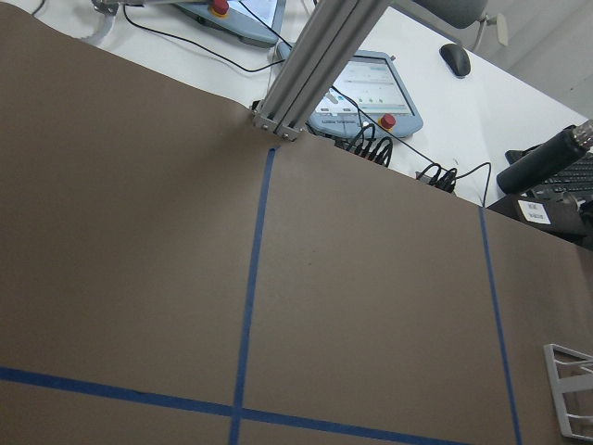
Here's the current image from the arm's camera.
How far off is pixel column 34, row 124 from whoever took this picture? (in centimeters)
47.1cm

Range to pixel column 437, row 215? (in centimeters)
70.5cm

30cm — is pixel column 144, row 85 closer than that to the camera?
nope

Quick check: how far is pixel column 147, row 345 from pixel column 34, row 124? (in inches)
10.7in

